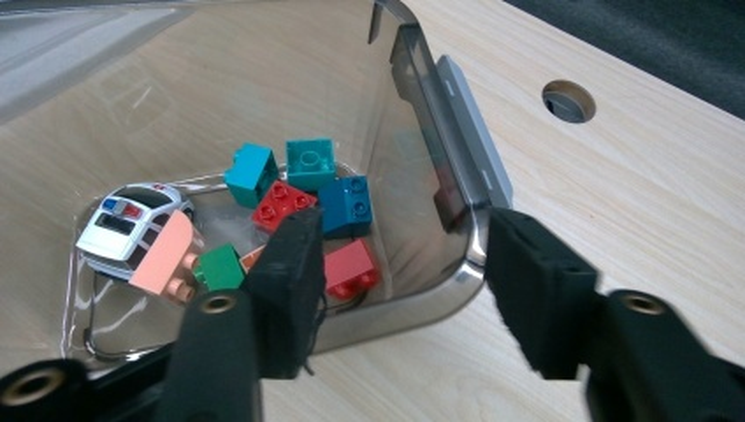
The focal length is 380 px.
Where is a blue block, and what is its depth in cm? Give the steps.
Position in the image: (252, 174)
Edges: (234, 195), (268, 148)
Span in pixels = sqrt((268 - 234)^2 + (195 - 148)^2) = 58 px
True span ≈ 3.7 cm
Depth = focal length * true span / span in pixels = 380 * 3.7 / 58 = 24.2 cm
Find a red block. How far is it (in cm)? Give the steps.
Position in the image: (285, 199)
Edges: (269, 231), (296, 189)
Span in pixels = sqrt((296 - 269)^2 + (231 - 189)^2) = 50 px
True span ≈ 3.2 cm
Depth = focal length * true span / span in pixels = 380 * 3.2 / 50 = 24.3 cm
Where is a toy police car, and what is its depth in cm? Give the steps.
Position in the image: (136, 208)
Edges: (105, 198), (150, 243)
Span in pixels = sqrt((150 - 105)^2 + (243 - 198)^2) = 64 px
True span ≈ 3.5 cm
Depth = focal length * true span / span in pixels = 380 * 3.5 / 64 = 20.8 cm
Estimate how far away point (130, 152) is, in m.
0.275
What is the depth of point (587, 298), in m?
0.069
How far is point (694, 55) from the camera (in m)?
1.349
